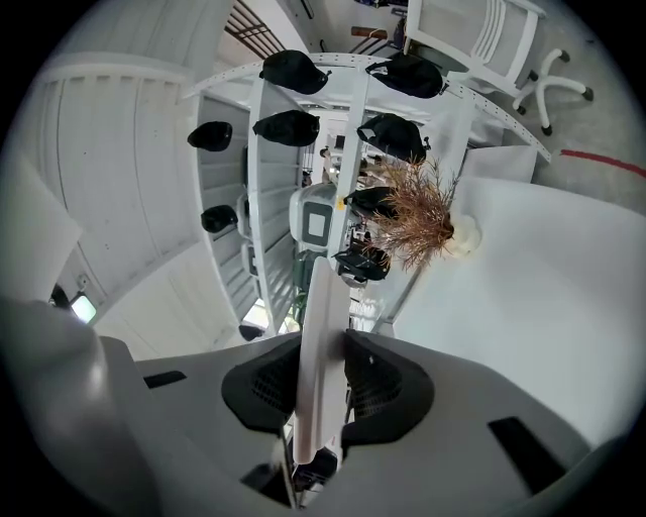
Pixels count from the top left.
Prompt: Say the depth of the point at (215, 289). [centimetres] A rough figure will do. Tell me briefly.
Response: From the viewpoint of this photo, the point at (215, 289) is 222 centimeters away.

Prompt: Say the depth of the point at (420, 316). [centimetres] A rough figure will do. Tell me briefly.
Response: From the viewpoint of this photo, the point at (420, 316) is 46 centimeters away.

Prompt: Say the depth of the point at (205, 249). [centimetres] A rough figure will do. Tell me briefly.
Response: From the viewpoint of this photo, the point at (205, 249) is 177 centimeters away.

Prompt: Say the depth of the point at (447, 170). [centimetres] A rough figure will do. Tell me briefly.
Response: From the viewpoint of this photo, the point at (447, 170) is 47 centimeters away.

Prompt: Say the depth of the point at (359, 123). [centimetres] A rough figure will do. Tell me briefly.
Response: From the viewpoint of this photo, the point at (359, 123) is 44 centimeters away.

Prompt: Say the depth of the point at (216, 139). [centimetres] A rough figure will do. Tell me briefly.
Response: From the viewpoint of this photo, the point at (216, 139) is 51 centimeters away.

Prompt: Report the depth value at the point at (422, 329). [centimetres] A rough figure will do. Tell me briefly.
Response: In this image, the depth of the point at (422, 329) is roughly 43 centimeters.

